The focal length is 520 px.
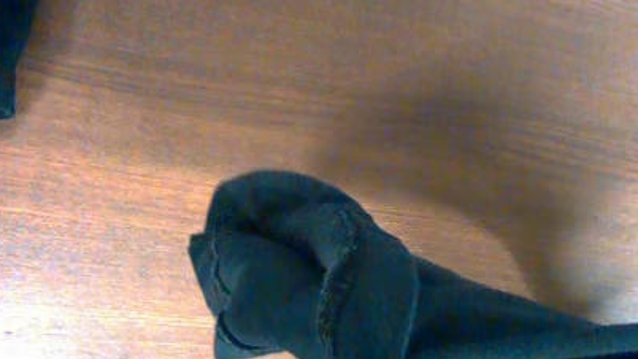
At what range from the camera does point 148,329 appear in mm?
421

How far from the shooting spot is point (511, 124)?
0.463 metres

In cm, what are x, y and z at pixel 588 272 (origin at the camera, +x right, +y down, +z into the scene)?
(24.9, 8.7, 45.1)

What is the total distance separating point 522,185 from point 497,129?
57mm

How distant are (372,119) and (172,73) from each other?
173mm

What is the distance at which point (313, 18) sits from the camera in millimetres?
462

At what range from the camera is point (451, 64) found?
1.530 feet

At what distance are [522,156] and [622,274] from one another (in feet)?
0.481

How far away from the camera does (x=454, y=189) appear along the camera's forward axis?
45.2 centimetres

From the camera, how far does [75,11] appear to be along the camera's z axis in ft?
1.468

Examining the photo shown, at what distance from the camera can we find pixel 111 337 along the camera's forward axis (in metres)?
0.418

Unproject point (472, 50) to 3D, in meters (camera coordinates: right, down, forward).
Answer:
(0.144, -0.122, 0.469)

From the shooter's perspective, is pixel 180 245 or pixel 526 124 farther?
pixel 526 124

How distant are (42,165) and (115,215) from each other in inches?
2.65

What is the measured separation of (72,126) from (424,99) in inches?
11.55

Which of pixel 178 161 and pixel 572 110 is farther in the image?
pixel 572 110

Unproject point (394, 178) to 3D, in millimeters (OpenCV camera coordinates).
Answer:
(67, -1, 449)

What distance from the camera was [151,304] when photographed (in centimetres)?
42.3

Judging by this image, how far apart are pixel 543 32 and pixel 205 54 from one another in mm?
317

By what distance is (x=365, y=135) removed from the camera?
45.3cm

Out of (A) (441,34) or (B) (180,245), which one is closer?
(B) (180,245)
